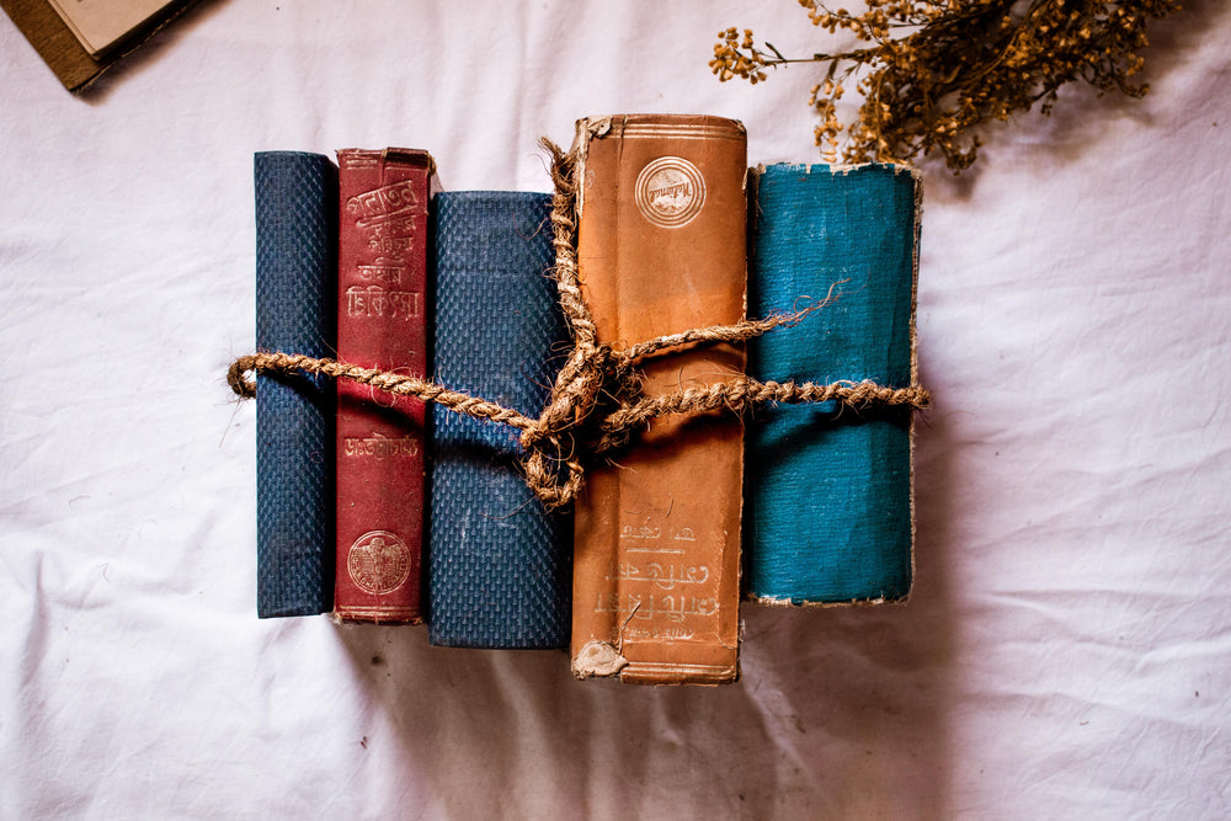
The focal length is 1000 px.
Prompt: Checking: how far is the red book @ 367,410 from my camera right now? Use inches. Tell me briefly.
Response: From the lens, the red book @ 367,410 is about 15.1 inches away.

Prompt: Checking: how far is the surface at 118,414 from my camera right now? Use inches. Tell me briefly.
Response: From the lens, the surface at 118,414 is about 19.3 inches away.

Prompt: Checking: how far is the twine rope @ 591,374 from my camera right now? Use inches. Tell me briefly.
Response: From the lens, the twine rope @ 591,374 is about 14.3 inches away.

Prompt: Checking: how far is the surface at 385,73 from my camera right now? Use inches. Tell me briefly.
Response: From the lens, the surface at 385,73 is about 19.4 inches away.

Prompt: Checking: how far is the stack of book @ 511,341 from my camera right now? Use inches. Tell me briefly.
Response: From the lens, the stack of book @ 511,341 is about 15.0 inches away.

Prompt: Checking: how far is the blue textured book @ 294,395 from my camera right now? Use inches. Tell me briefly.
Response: From the lens, the blue textured book @ 294,395 is about 15.1 inches away.

